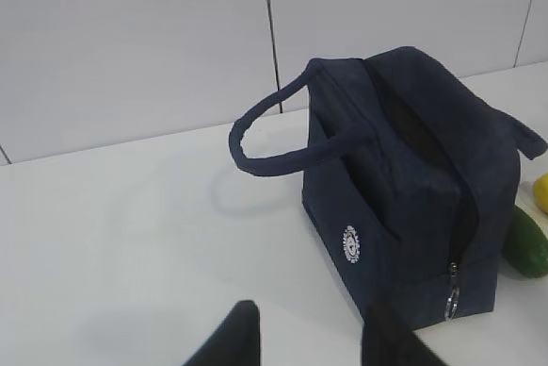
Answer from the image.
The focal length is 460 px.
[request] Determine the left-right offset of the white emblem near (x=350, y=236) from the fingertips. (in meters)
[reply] 0.041 meters right
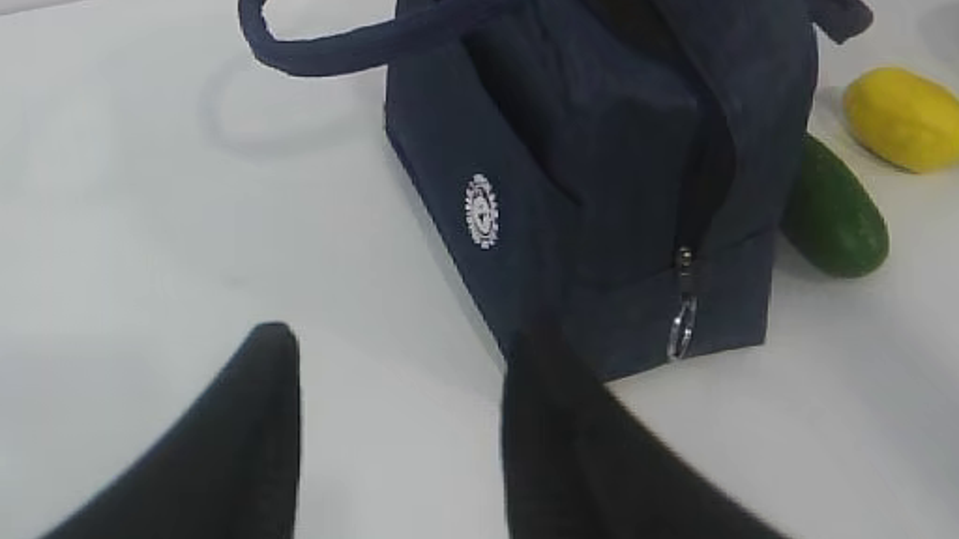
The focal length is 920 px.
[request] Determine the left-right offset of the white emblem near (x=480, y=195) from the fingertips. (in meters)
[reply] 0.041 meters right
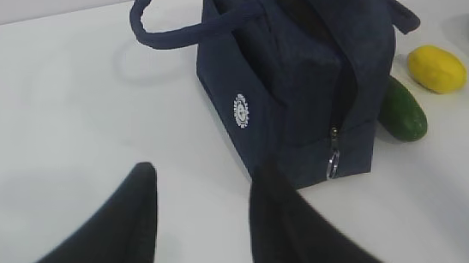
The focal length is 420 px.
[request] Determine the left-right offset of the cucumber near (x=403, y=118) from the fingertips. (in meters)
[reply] 0.223 meters right
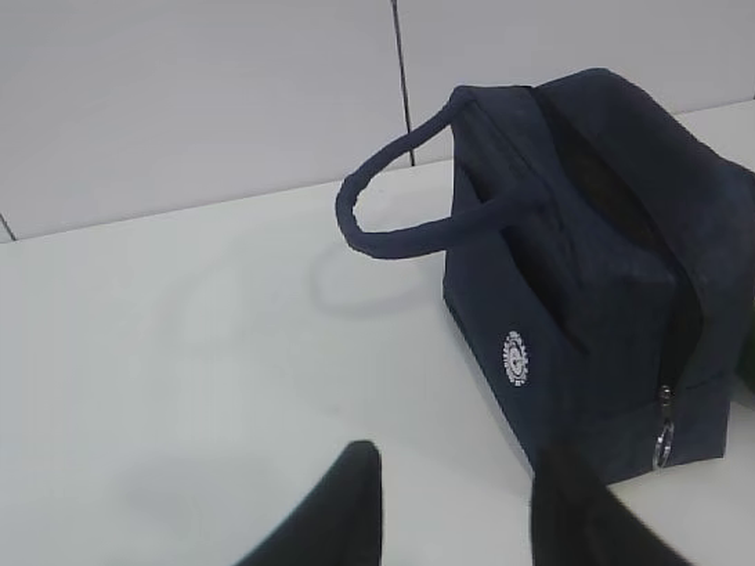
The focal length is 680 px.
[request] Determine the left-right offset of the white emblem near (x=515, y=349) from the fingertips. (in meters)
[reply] 0.041 meters right
